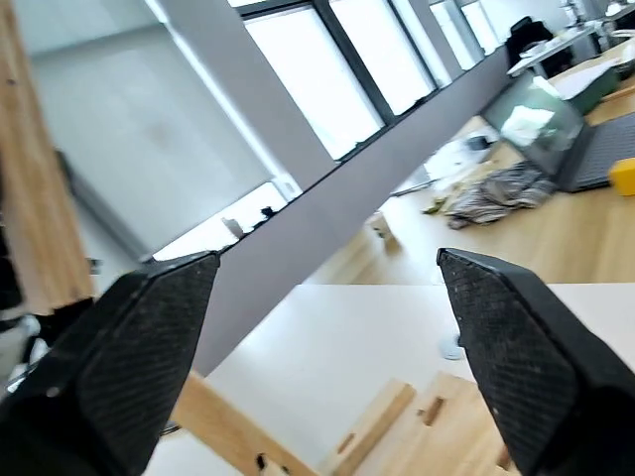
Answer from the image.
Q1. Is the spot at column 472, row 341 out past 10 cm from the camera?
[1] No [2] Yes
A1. [1] No

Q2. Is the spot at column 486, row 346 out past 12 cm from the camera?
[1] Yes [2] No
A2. [2] No

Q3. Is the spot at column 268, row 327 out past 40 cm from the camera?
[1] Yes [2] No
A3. [1] Yes

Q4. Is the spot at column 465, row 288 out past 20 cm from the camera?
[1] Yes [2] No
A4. [2] No

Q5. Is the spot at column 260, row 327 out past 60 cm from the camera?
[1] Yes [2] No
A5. [1] Yes

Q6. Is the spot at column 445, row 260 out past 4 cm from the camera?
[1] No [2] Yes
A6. [2] Yes

